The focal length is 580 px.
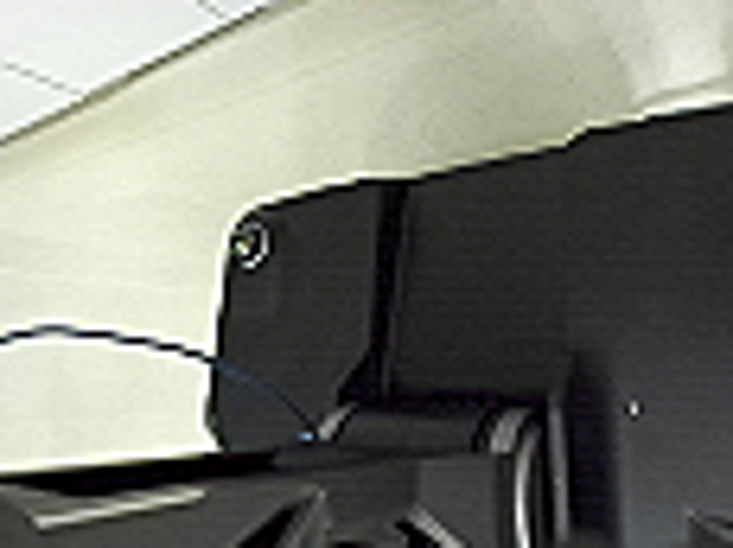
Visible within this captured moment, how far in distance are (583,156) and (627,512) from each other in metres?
0.28

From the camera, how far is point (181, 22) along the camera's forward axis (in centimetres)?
106.5

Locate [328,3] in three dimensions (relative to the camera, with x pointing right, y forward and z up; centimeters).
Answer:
(-6.7, 104.7, 49.0)

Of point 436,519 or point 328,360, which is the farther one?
point 328,360

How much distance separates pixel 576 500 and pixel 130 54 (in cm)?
115.2

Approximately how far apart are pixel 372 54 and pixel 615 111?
0.42 m

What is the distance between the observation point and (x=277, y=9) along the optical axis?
3.686 ft

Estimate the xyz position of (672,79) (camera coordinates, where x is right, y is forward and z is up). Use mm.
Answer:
(392, 707, 250)

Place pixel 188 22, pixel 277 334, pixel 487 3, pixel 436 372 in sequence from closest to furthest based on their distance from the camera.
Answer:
pixel 436 372 → pixel 277 334 → pixel 487 3 → pixel 188 22

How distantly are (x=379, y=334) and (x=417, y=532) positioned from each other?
0.26 m

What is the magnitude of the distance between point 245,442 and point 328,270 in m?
0.21

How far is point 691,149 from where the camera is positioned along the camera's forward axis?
42.3 centimetres

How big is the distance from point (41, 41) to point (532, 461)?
1182mm

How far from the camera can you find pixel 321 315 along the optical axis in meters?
0.61

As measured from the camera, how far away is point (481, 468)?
35.9 cm

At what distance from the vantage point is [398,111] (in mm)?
930

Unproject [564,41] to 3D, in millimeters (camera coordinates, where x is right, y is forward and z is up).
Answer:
(279, 792, 329)

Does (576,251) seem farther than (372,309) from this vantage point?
No

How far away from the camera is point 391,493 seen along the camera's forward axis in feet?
1.02

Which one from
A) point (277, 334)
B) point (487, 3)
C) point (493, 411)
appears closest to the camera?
point (493, 411)

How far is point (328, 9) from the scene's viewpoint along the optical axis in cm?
104.5

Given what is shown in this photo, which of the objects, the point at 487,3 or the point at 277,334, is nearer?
the point at 277,334

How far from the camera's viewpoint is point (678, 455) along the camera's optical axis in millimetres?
389
